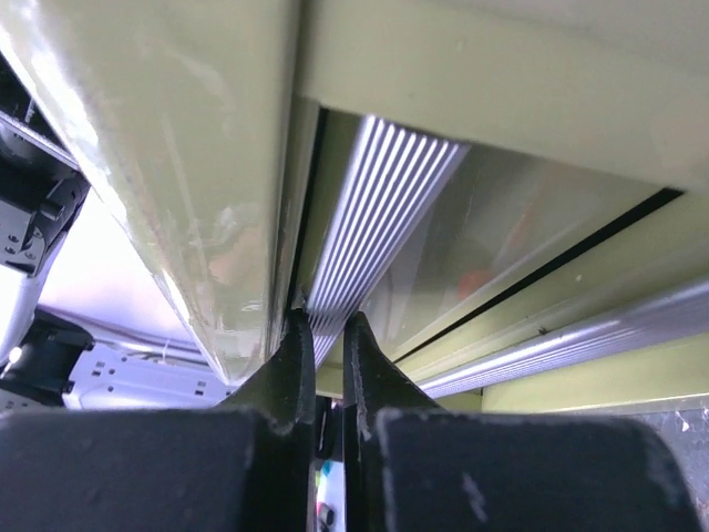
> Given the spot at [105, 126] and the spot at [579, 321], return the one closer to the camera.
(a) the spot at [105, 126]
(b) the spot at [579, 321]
a
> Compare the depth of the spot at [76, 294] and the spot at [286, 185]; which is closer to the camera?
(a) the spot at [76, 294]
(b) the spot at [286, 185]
b
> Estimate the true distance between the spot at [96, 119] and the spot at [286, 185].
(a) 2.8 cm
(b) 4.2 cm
a
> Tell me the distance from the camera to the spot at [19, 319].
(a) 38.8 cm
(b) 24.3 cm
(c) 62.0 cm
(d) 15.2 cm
a
